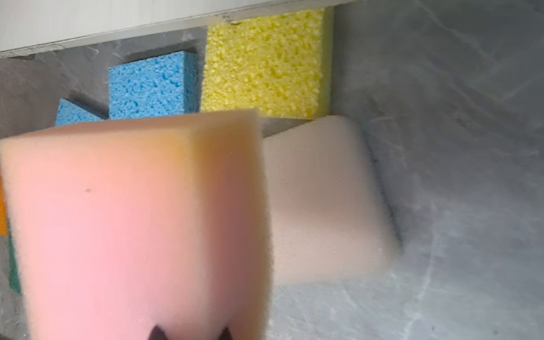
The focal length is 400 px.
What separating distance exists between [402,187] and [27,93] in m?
0.362

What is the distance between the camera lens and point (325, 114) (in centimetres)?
22.0

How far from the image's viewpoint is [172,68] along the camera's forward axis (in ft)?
0.847

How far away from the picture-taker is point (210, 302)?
8.3cm

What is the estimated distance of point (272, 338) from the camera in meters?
0.252

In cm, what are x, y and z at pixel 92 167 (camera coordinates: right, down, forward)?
(-4.0, 0.0, 8.5)

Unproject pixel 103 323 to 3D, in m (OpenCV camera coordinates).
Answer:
(-0.040, 0.034, 0.094)

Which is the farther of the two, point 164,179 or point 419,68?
point 419,68

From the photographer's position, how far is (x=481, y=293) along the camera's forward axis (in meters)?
0.204

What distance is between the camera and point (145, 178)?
0.080 metres

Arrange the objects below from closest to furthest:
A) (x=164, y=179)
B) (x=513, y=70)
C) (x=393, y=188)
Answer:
(x=164, y=179), (x=513, y=70), (x=393, y=188)

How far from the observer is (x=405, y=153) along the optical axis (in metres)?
0.213

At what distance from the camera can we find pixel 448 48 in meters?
0.201

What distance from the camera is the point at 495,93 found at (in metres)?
0.195

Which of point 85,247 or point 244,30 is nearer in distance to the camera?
point 85,247

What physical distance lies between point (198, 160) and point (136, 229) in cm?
2.1

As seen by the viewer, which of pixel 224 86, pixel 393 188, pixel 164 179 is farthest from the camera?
pixel 224 86

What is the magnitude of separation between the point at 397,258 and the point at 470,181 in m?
0.048

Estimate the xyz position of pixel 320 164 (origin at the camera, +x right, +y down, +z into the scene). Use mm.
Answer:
(21, -4, 205)

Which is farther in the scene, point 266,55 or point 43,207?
point 266,55

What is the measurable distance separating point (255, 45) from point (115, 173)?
0.534 ft

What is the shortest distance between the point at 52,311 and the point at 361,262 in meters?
0.136

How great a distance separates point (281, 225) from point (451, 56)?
10.9cm
